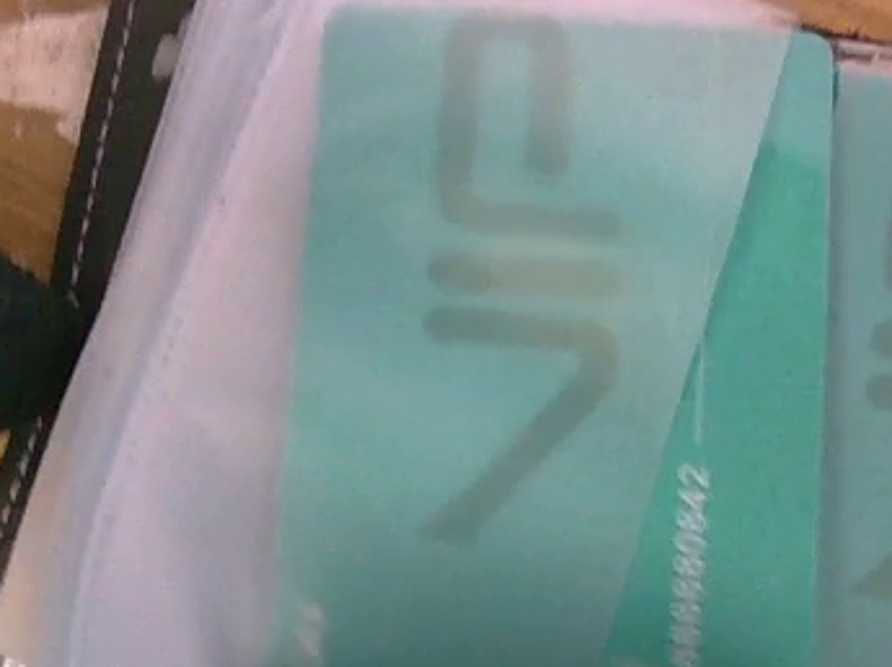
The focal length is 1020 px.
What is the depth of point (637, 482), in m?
0.105
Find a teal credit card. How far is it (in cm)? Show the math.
Position in the image: (546, 647)
Endpoints: (290, 414), (819, 453)
Size in pixels = √((819 - 290)² + (453 - 414)²) = 530 px
Physical size ≈ 5.6 cm
Distance = focal length × physical size / size in pixels = 1020 × 5.6 / 530 = 10.8 cm
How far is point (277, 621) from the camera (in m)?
0.104
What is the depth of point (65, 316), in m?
0.113
